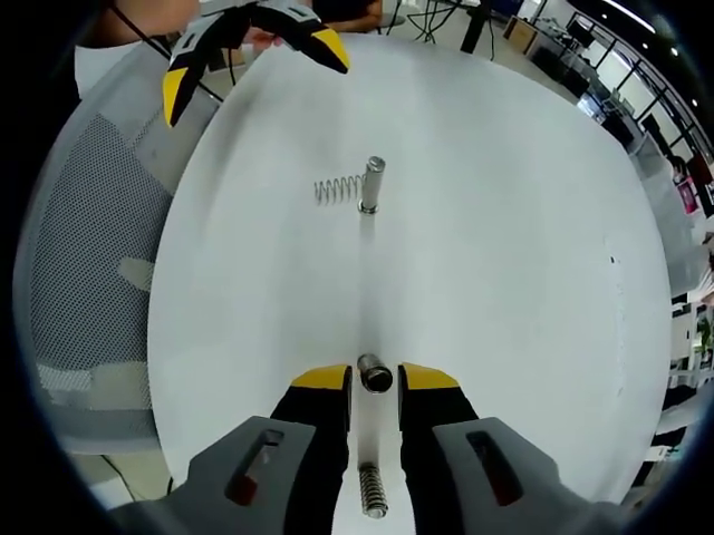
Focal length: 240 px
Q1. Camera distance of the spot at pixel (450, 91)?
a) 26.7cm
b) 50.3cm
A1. a) 26.7cm

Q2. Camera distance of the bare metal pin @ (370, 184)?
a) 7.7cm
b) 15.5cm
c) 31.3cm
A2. b) 15.5cm

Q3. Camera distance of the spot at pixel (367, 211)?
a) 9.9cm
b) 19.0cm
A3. b) 19.0cm

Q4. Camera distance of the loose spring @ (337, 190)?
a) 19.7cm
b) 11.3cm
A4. a) 19.7cm

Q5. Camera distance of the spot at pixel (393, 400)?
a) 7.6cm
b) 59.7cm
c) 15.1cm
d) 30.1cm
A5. c) 15.1cm

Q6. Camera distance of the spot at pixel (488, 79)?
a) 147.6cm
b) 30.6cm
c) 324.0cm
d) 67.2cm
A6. b) 30.6cm

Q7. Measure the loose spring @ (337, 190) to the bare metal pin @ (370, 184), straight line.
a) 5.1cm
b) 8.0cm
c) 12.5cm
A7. a) 5.1cm

